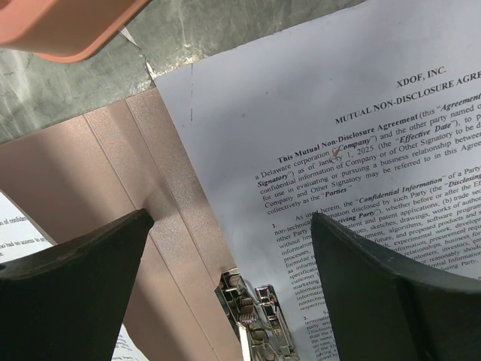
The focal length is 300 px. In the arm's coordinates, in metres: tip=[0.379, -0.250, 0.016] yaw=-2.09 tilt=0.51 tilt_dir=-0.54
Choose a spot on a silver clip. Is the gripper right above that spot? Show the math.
Silver clip: at (252, 312)
Spot straight below the gripper: (227, 215)
Error right in the picture ~ 0.013 m
Error up in the picture ~ -0.064 m
Picture right, in the arm's axes = (cos(yaw), sin(yaw)) = (cos(-2.09), sin(-2.09)) = (-0.496, -0.868)
Picture up, in the arm's axes = (-sin(yaw), cos(yaw)) = (0.868, -0.496)
Move = error right * picture right + error up * picture up = 0.013 * (-0.496, -0.868) + (-0.064) * (0.868, -0.496) = (-0.062, 0.020) m
Target = tip + move = (0.379, -0.250) + (-0.062, 0.020) = (0.317, -0.230) m
Distance to move = sqrt((-0.062)**2 + 0.020**2) = 0.065 m
Lined up (within 0.02 m)? 0.065 >= 0.02, so no
